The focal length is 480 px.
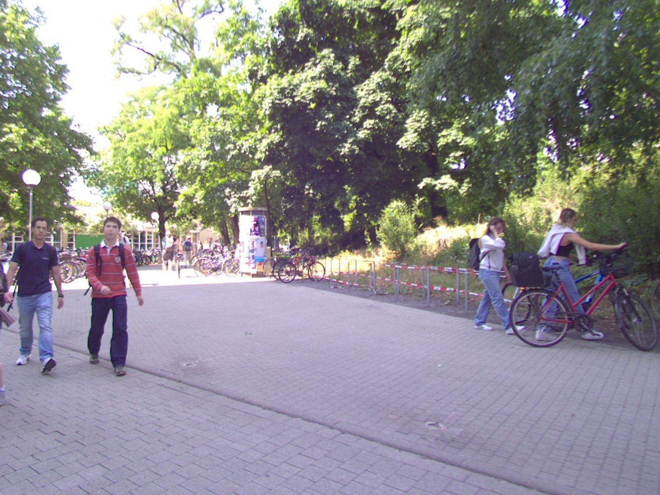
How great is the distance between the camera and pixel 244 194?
2012 cm

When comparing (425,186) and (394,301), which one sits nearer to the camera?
(394,301)

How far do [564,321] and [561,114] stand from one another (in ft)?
9.39

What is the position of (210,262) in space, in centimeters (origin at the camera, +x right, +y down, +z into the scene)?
(-453, 55, 1761)

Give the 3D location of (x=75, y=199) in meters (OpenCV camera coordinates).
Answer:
(-24.10, -4.43, 42.73)

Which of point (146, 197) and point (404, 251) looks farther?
point (146, 197)

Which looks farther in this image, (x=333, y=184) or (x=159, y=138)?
(x=159, y=138)

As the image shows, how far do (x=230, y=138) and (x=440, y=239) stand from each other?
10.5 m

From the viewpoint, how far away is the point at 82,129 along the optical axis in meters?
23.4

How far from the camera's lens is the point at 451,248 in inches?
549

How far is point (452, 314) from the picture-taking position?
29.2 feet

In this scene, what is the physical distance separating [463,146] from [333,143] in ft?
14.1

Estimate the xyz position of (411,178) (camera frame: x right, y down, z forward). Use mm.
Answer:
(3349, -2791, 20307)

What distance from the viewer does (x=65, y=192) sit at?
4176 cm

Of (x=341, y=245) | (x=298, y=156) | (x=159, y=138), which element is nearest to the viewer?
(x=298, y=156)

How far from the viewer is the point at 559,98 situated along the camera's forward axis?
19.2 ft

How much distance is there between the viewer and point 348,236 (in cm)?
2328

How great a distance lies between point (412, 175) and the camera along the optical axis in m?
20.2

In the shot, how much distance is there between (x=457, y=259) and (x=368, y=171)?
5.86 m

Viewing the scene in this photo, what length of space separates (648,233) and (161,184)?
141 feet

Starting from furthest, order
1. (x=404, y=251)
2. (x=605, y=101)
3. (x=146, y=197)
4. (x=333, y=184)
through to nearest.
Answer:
(x=146, y=197) > (x=333, y=184) > (x=404, y=251) > (x=605, y=101)

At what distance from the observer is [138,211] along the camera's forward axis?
158 ft

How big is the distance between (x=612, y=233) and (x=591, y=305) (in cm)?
460
